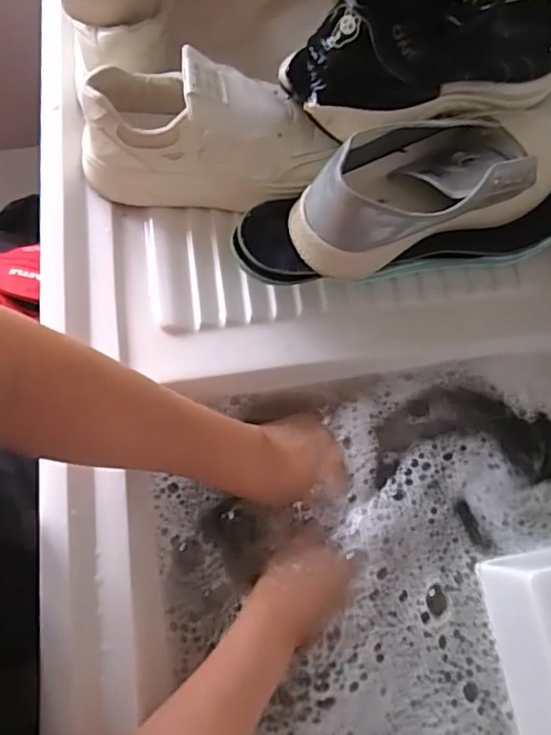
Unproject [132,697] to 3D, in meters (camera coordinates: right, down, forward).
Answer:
(-0.094, 0.211, 0.424)

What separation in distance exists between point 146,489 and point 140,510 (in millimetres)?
16

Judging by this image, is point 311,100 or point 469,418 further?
point 469,418

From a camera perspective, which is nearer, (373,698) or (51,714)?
(51,714)

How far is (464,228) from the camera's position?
0.497 meters

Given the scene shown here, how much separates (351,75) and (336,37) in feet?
0.100

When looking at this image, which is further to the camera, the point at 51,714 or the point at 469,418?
the point at 469,418

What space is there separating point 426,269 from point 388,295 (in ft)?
0.127

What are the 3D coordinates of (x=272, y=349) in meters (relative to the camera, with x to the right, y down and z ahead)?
(-0.003, -0.017, 0.506)

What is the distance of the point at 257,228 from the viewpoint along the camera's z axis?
0.478 m

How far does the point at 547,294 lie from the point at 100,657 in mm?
448

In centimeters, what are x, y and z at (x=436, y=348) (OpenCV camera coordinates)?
(13.7, -1.9, 52.7)

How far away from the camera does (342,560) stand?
0.505 m

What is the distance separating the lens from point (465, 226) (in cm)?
49.5

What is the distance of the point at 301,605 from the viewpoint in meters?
0.482

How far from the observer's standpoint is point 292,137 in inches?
18.85

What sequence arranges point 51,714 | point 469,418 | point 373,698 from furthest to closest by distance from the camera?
point 469,418
point 373,698
point 51,714

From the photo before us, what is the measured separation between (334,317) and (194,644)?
0.901ft

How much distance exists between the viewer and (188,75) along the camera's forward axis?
42.8 centimetres

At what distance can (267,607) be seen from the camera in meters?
0.476

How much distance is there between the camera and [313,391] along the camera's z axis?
0.543 m

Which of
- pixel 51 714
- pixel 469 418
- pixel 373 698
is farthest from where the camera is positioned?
pixel 469 418

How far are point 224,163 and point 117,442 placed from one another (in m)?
0.237
